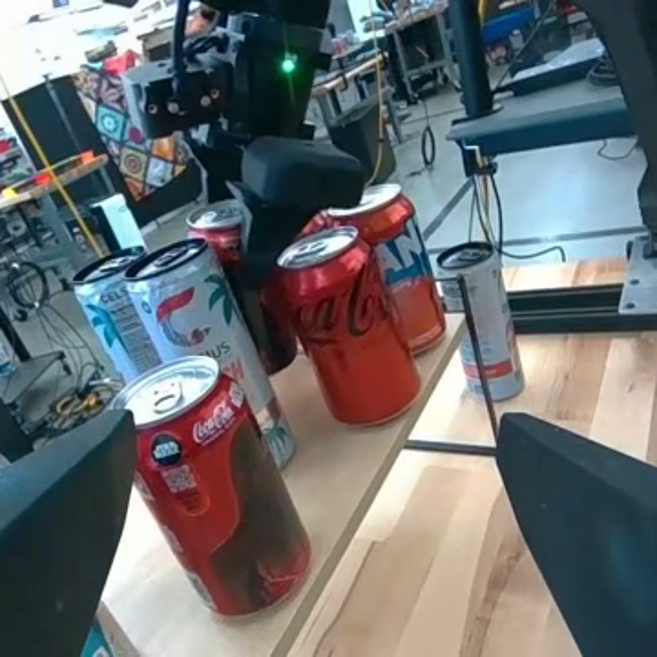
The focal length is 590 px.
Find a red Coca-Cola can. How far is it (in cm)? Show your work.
Pixel: (334, 292)
Endpoints: (308, 236), (390, 419)
Size in the image = sqrt((390 - 308)^2 + (419 - 236)^2) = 201 px
Physical size ≈ 13.0 cm
Distance from the camera = focal length * physical size / size in the image = 590 * 13.0 / 201 = 38.2 cm
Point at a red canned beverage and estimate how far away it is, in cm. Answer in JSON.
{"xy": [208, 480], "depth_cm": 25.6}
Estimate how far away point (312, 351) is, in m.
0.39
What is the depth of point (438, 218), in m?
3.42
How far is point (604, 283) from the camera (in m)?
0.69
